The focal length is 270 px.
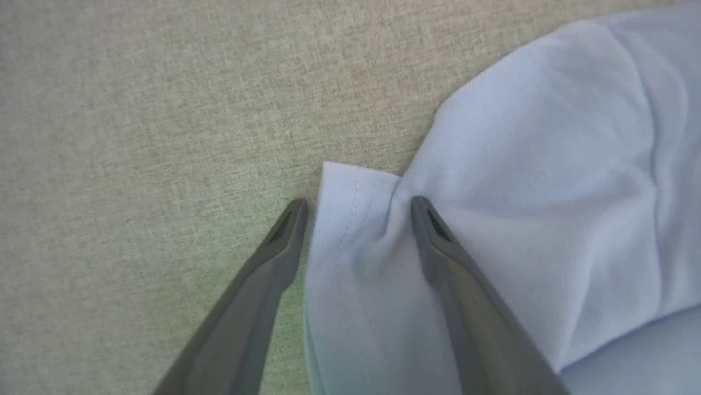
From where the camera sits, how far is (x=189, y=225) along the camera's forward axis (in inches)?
4.31

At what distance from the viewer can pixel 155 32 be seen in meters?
0.103

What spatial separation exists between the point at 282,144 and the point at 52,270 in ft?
0.392

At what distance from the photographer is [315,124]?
10.5cm

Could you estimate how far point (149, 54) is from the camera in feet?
0.341

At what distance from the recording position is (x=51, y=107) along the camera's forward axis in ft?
0.347

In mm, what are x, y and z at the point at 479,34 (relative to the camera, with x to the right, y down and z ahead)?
(52, -61, 104)

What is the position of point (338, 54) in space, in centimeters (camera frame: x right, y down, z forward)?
(-0.4, -5.2, 10.4)

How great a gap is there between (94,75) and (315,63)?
91 mm

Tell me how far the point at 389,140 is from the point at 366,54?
0.035 meters

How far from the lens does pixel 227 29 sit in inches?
4.06

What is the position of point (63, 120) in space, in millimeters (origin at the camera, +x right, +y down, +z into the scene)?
(-119, -28, 106)

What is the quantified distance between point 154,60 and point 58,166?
61 millimetres

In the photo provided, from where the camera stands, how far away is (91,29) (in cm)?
10.2

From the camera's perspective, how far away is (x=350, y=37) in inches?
4.05

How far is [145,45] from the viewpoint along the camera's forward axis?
4.08 inches

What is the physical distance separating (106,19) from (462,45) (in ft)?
0.468

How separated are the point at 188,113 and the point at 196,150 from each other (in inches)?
0.59
